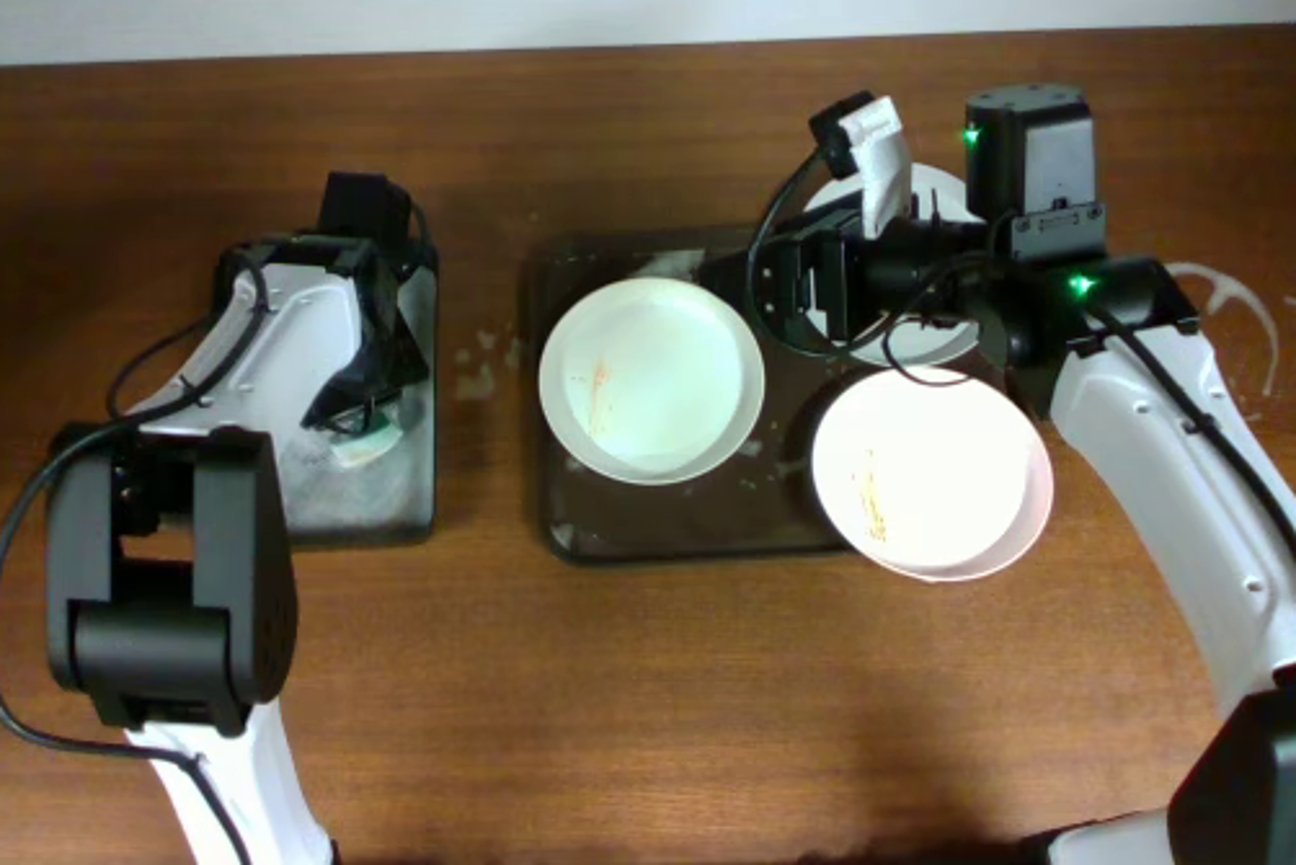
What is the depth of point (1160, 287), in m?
0.561
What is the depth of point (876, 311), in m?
0.700
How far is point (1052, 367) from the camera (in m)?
0.559
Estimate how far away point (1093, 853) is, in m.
0.635
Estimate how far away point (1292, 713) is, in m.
0.415
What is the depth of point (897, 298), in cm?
67.7
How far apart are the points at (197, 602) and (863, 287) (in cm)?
39.5
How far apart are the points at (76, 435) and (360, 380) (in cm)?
31.1
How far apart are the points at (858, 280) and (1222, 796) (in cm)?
32.8
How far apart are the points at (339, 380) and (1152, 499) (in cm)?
52.6
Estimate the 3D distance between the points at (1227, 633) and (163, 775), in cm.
48.2
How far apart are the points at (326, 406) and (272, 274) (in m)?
0.204
